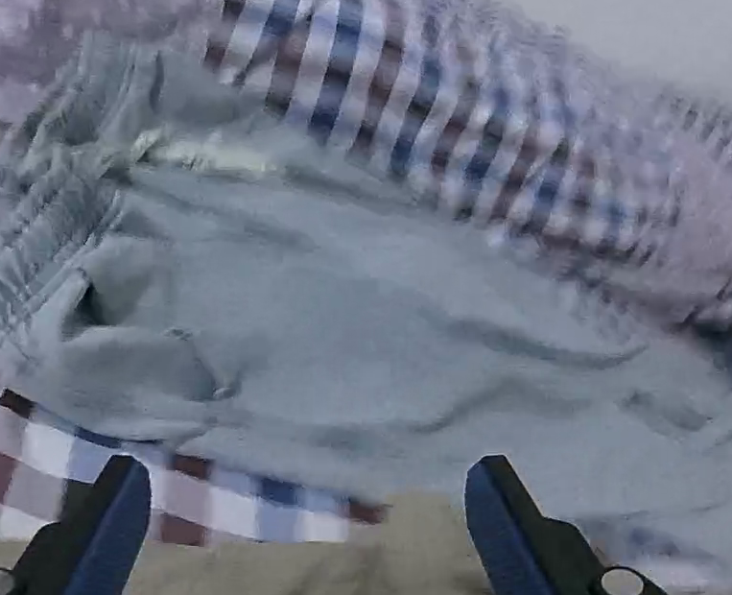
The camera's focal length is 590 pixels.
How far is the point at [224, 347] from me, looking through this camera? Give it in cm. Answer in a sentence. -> It's roughly 31.7 centimetres from the lens.
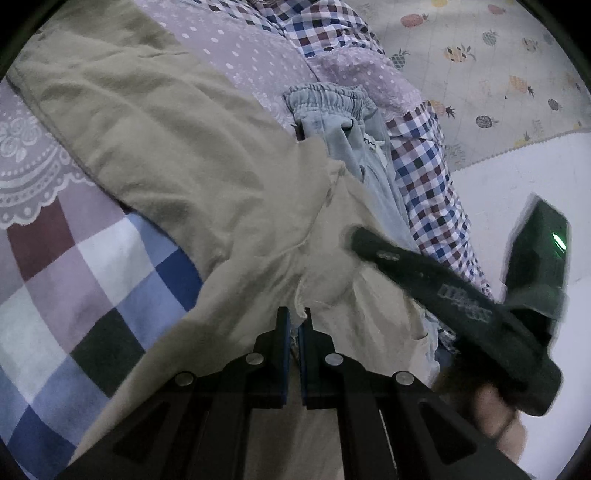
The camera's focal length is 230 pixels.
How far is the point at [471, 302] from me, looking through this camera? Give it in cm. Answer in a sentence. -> It's roughly 7.8 centimetres from the lens.
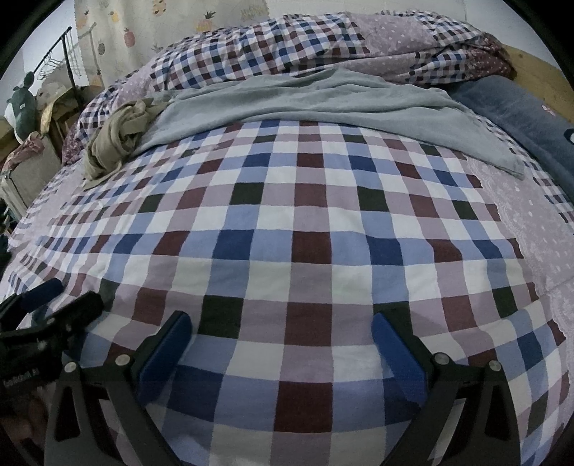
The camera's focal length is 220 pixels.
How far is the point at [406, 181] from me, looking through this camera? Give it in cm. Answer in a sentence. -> It's roughly 17.4 centimetres from the lens.
